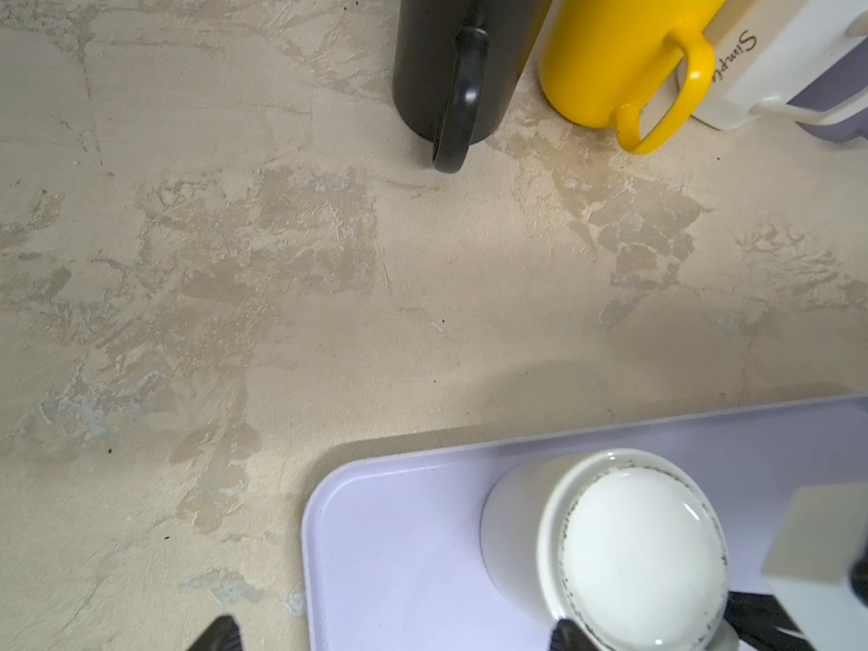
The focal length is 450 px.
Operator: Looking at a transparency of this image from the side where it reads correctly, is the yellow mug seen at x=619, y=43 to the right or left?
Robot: Right
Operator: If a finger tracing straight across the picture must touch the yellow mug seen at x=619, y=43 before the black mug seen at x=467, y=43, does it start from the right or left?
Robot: Right
